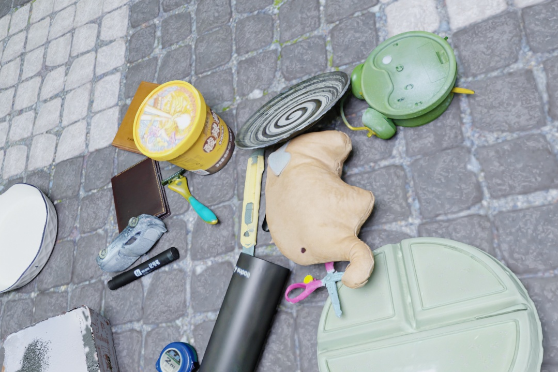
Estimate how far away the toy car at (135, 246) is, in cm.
73.3
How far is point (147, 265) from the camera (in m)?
0.722
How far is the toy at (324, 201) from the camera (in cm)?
57.9
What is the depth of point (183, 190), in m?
0.708
